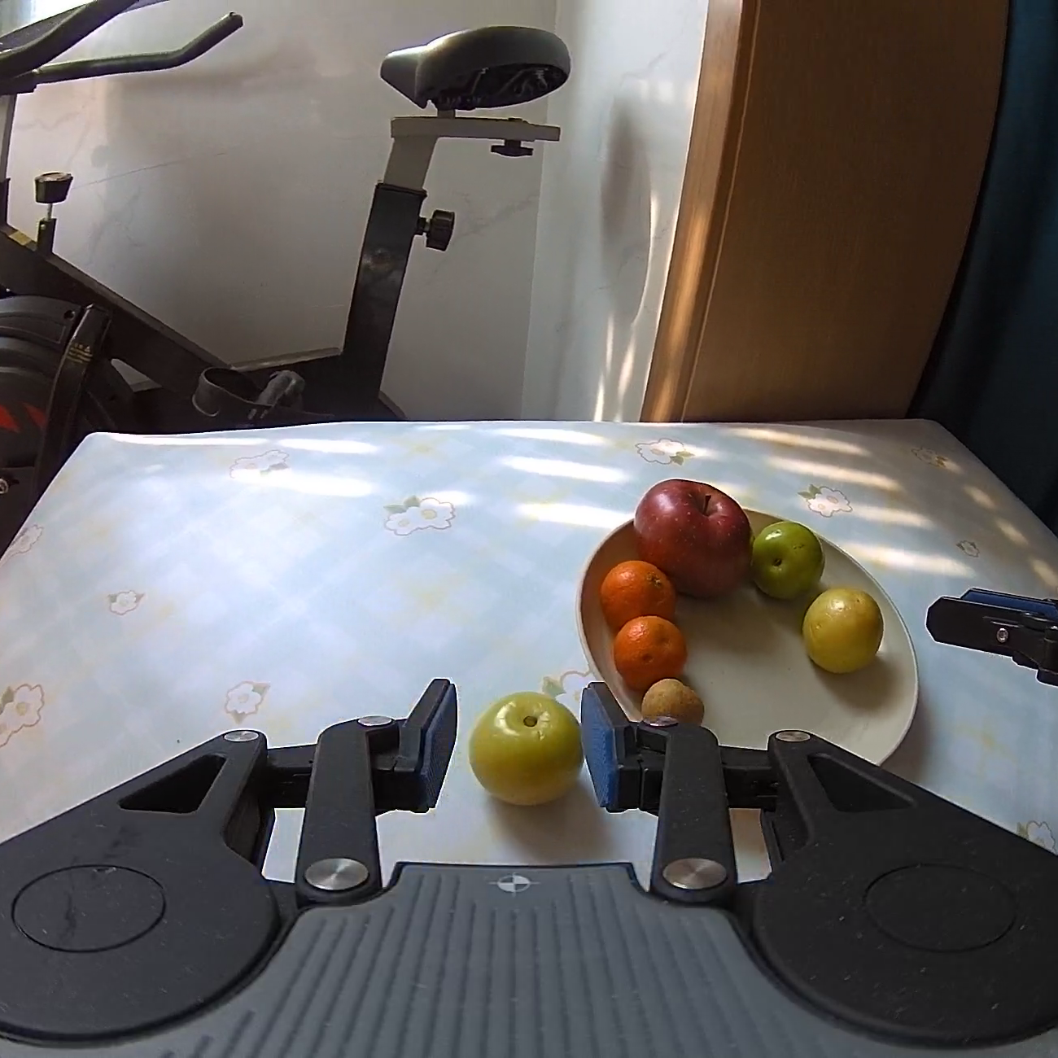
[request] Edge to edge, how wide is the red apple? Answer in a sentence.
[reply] The real width of the red apple is roughly 6.9 cm.
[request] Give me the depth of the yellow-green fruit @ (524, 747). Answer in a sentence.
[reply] The yellow-green fruit @ (524, 747) has a depth from the camera of 22.5 cm.
